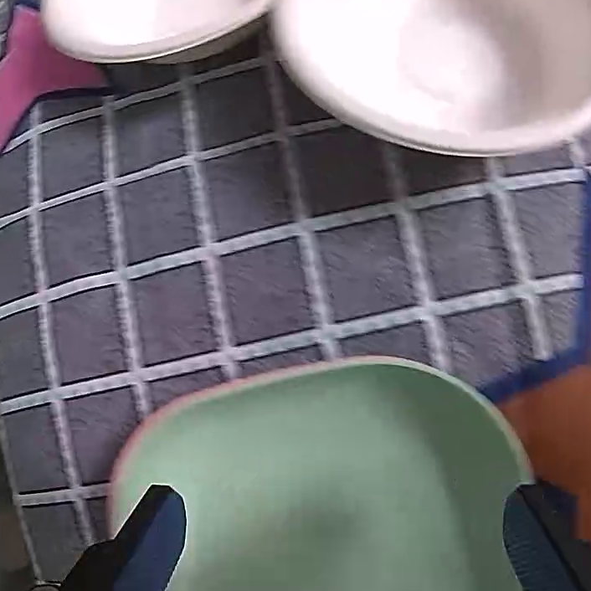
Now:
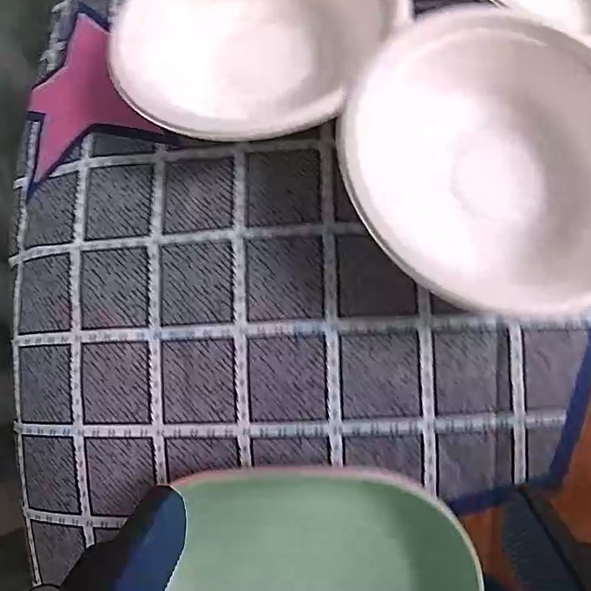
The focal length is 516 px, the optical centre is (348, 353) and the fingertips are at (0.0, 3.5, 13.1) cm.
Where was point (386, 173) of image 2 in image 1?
[331, 53]
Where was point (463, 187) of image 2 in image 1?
[415, 70]
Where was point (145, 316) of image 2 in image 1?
[109, 260]
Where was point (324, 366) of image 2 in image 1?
[303, 269]
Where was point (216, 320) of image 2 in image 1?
[183, 247]
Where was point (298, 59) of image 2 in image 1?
out of view
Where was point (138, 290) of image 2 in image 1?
[100, 236]
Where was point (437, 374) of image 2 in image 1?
[427, 254]
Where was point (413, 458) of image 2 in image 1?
[417, 349]
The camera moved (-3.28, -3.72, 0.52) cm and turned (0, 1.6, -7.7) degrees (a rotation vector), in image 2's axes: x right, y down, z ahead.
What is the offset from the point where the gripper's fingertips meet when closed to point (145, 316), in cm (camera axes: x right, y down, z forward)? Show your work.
Match in image 1: (109, 260)
Lens distortion: too large to triangulate
Estimated depth ≈ 27.4 cm
Right of the camera ≈ -11.5 cm
Down from the camera ≈ -2.0 cm
Offset = (right, down, depth) − fingertips = (-11.5, -2.0, 27.4) − (0.0, 3.5, 13.1) = (-11.5, -5.5, 14.3) cm
Between the fingers? no
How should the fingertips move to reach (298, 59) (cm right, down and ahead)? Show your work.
Match in image 1: out of view, so can't triangulate
Estimated depth ≈ 27.5 cm
Right of the camera ≈ -3.1 cm
Down from the camera ≈ -17.8 cm
Offset = (right, down, depth) − fingertips = (-3.1, -17.8, 27.5) − (0.0, 3.5, 13.1) = (-3.1, -21.3, 14.4) cm
Between the fingers? no
